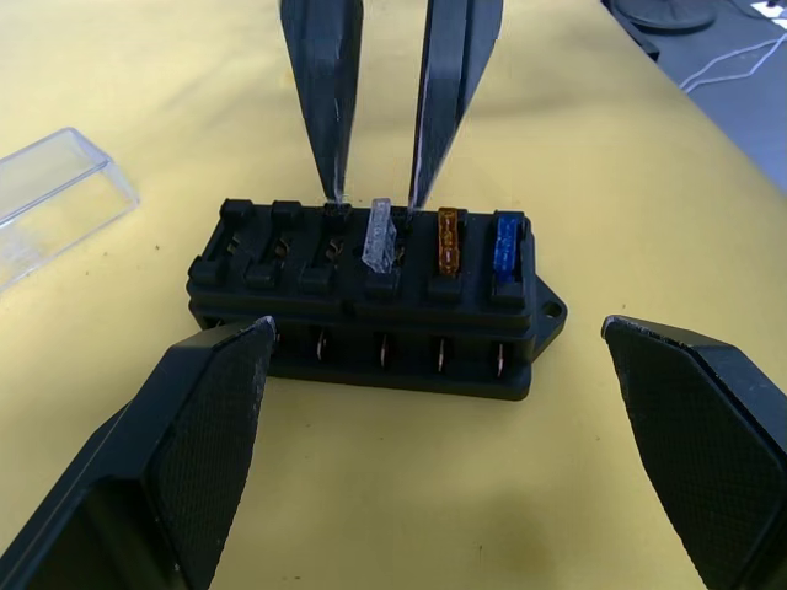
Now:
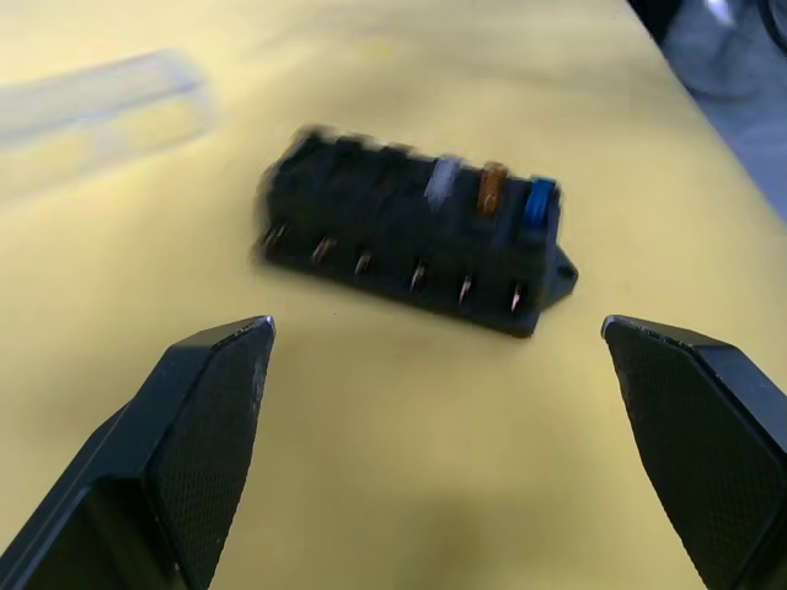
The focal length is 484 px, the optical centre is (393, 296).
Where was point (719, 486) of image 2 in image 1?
on the gripper
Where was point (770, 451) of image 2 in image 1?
on the gripper
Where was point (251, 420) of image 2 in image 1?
on the gripper
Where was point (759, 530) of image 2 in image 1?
on the gripper
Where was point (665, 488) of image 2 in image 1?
on the gripper
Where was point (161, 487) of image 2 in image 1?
on the gripper
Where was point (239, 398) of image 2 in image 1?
on the gripper
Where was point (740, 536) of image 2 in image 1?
on the gripper
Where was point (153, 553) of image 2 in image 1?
on the gripper
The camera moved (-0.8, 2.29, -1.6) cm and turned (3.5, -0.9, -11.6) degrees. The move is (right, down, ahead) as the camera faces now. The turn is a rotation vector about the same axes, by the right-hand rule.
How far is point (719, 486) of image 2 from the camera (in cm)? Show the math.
Match in image 1: it moves with the camera, so can't triangulate
Estimated depth ≈ 6.7 cm
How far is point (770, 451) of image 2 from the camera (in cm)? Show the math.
Match in image 1: it moves with the camera, so can't triangulate
Estimated depth ≈ 5.8 cm
